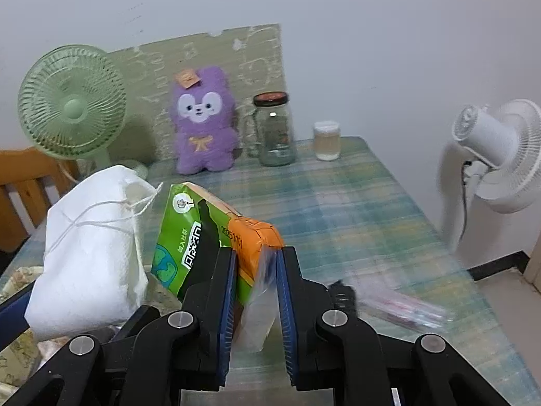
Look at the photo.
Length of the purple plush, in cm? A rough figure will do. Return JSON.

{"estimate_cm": 22}

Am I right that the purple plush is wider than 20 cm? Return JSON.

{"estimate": false}

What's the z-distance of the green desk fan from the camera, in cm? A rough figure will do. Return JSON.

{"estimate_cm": 48}

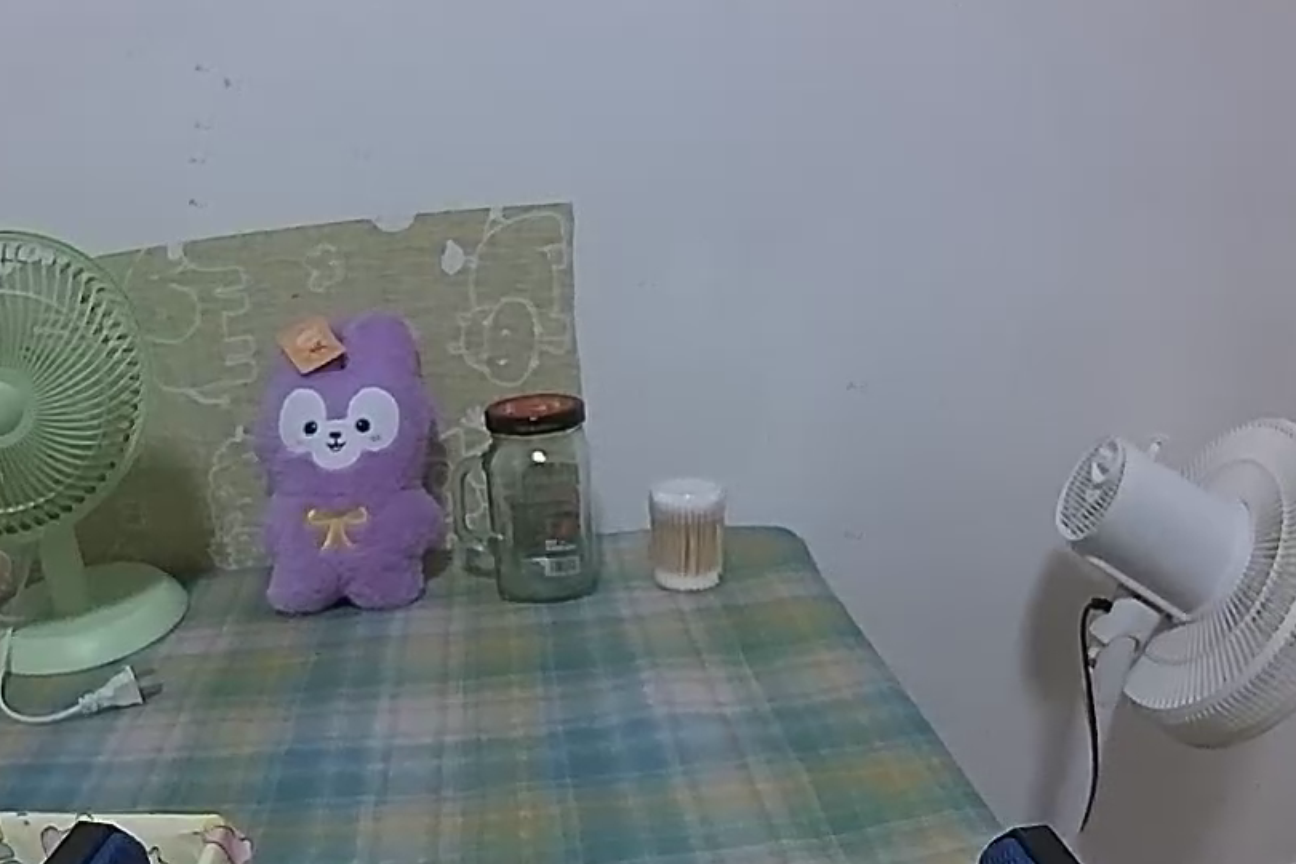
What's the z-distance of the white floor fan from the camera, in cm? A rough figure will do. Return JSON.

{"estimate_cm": 66}

